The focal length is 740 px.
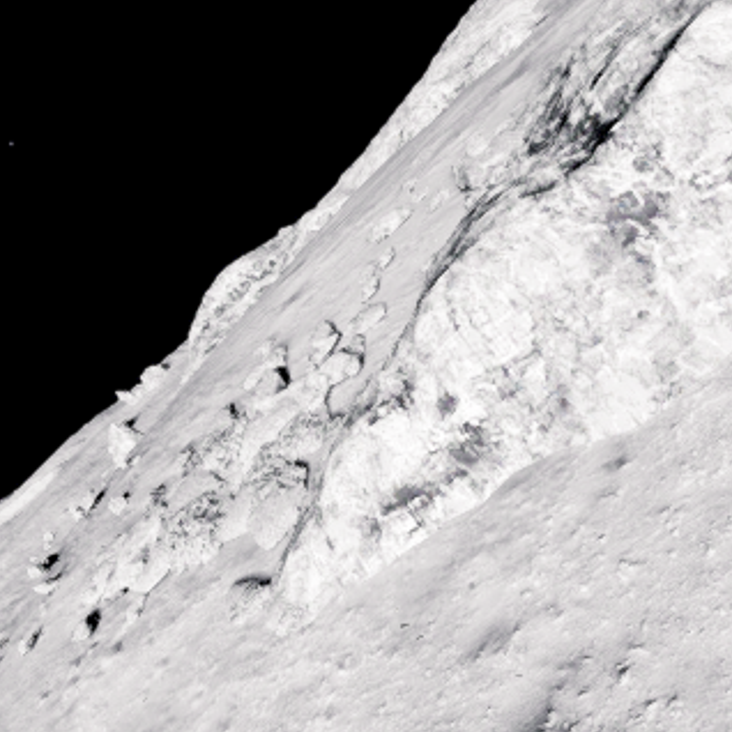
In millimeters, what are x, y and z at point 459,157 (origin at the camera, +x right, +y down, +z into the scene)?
(2207, -4997, 17294)

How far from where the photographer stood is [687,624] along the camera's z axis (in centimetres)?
615

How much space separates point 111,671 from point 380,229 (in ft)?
33.9

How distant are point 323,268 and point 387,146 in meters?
7.73

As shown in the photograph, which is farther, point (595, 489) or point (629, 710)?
point (595, 489)

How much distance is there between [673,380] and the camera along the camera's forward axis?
8.08 meters

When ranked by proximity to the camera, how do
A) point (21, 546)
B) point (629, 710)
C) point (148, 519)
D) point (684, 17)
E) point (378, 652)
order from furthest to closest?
point (21, 546)
point (148, 519)
point (684, 17)
point (378, 652)
point (629, 710)

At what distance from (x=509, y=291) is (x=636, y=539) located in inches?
124

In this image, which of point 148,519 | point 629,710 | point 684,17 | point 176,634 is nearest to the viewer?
point 629,710

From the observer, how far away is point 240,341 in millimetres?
21003

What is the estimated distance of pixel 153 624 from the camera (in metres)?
12.5

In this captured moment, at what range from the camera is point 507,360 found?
8.84m

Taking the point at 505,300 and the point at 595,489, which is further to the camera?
the point at 505,300

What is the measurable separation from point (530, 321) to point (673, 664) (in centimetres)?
401

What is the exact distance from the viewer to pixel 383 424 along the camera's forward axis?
31.7 ft

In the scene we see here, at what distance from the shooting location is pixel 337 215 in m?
24.1

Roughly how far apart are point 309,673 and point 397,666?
1394 mm

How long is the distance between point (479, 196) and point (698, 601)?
9606 millimetres

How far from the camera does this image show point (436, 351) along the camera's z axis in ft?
30.5

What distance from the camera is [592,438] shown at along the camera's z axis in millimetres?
8415

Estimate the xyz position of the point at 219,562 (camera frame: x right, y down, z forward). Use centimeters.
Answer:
(-243, 322, 1239)

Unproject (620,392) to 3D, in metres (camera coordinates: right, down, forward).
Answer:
(2.81, 0.27, 8.19)
